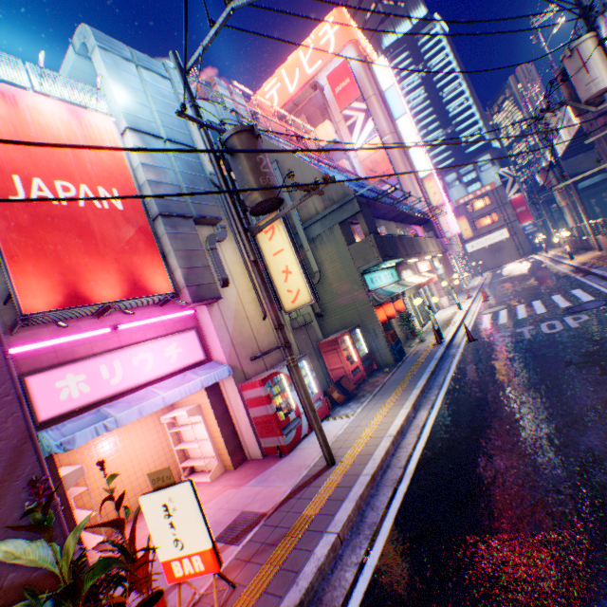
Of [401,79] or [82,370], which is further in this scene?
[401,79]

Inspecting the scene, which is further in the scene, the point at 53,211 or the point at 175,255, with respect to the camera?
the point at 175,255

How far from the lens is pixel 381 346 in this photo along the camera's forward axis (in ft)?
43.1

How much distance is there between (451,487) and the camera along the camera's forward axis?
4.80 meters

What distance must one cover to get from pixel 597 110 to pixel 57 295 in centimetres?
1542

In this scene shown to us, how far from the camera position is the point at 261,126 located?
70.3 ft

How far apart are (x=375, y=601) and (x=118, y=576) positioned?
3016mm

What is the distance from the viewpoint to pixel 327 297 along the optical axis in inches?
558

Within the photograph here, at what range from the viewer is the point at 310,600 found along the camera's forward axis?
3748 mm

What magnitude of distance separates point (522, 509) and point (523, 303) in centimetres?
1478

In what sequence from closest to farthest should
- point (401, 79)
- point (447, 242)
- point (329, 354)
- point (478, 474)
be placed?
point (478, 474) → point (329, 354) → point (447, 242) → point (401, 79)

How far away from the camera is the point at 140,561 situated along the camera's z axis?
3.98 metres

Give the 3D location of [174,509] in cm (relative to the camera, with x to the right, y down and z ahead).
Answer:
(-170, 271, 399)

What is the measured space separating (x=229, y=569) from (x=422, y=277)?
61.8 feet

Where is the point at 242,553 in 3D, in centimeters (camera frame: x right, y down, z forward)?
(-98, 399, 484)

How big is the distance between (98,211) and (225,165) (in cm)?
310

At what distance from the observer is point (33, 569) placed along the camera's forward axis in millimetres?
3385

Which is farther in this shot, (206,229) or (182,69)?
(206,229)

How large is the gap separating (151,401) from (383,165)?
3209 centimetres

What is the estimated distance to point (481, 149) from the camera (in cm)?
7106

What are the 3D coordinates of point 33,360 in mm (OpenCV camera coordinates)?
(-5150, 1095, 5793)

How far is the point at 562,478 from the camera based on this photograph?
163 inches

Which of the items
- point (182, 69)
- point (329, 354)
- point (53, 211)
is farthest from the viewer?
point (329, 354)
